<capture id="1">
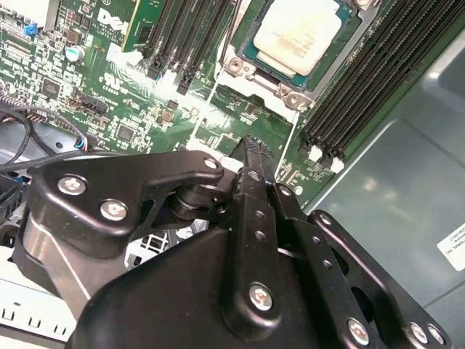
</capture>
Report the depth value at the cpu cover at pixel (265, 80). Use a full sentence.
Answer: The distance from the camera to the cpu cover at pixel (265, 80) is 19.1 cm.
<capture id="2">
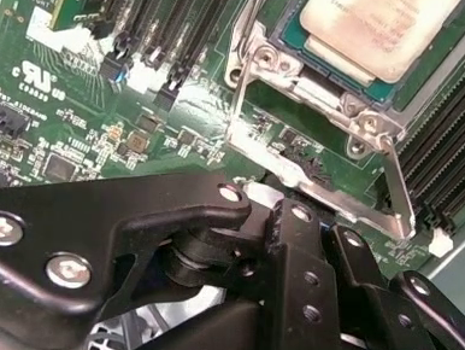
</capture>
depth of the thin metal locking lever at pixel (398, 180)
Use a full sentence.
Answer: From the viewpoint of this photo, the thin metal locking lever at pixel (398, 180) is 18.6 cm away.
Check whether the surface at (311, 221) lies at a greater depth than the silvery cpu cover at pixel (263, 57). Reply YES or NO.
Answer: NO
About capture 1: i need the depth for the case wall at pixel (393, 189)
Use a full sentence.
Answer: Looking through the camera, the case wall at pixel (393, 189) is about 17.8 cm away.
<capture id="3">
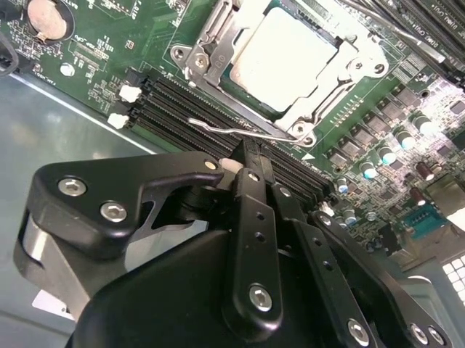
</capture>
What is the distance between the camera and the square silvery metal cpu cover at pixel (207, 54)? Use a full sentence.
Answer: The z-distance from the camera to the square silvery metal cpu cover at pixel (207, 54) is 15.3 cm.
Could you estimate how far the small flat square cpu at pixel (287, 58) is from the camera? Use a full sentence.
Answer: The distance from the camera to the small flat square cpu at pixel (287, 58) comes out to 14.8 cm.
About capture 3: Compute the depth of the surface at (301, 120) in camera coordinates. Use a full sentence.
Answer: From where the picture was taken, the surface at (301, 120) is about 17.1 cm away.
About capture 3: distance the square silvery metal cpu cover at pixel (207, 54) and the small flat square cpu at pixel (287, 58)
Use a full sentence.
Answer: The vector from the square silvery metal cpu cover at pixel (207, 54) to the small flat square cpu at pixel (287, 58) has a length of 4.2 cm.
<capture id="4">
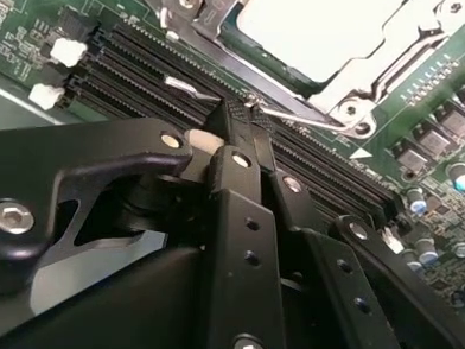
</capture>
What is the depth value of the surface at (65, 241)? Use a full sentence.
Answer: The depth of the surface at (65, 241) is 9.3 cm.
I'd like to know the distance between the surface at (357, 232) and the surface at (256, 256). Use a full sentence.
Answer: Measured point to point, the surface at (357, 232) and the surface at (256, 256) are 4.4 cm apart.
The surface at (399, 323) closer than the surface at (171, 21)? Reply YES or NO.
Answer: YES
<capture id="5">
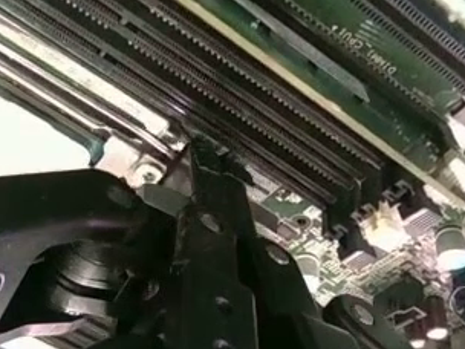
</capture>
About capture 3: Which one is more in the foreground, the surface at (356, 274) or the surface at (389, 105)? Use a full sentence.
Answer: For the surface at (356, 274) versus the surface at (389, 105), closer to the camera is the surface at (356, 274).
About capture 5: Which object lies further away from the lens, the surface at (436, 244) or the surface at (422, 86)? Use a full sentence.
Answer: Of the two, the surface at (436, 244) and the surface at (422, 86), the farther is the surface at (436, 244).
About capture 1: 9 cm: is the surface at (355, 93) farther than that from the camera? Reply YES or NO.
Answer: YES
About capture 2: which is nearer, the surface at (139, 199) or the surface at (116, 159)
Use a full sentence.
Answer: Checking the surface at (139, 199) against the surface at (116, 159), the one with less depth is the surface at (139, 199).
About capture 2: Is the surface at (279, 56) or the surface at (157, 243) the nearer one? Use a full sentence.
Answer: For the surface at (279, 56) versus the surface at (157, 243), closer to the camera is the surface at (157, 243).
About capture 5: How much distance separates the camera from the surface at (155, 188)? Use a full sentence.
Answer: The camera sees the surface at (155, 188) at a depth of 13.4 cm.
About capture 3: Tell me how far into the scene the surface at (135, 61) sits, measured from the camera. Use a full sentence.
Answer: As far as I can tell, the surface at (135, 61) is 16.4 cm from the camera.
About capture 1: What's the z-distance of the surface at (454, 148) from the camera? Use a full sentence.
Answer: The camera sees the surface at (454, 148) at a depth of 15.2 cm.
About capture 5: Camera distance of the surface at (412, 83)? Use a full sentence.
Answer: The surface at (412, 83) is at a depth of 14.3 cm.
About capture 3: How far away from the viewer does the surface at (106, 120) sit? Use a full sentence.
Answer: The distance from the camera to the surface at (106, 120) is 18.6 cm.
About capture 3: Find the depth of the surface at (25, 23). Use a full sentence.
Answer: As far as I can tell, the surface at (25, 23) is 15.7 cm from the camera.
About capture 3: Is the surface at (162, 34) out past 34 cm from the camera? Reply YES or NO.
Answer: NO
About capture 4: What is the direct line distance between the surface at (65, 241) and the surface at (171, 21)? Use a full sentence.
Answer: The 3D distance between the surface at (65, 241) and the surface at (171, 21) comes to 9.1 cm.
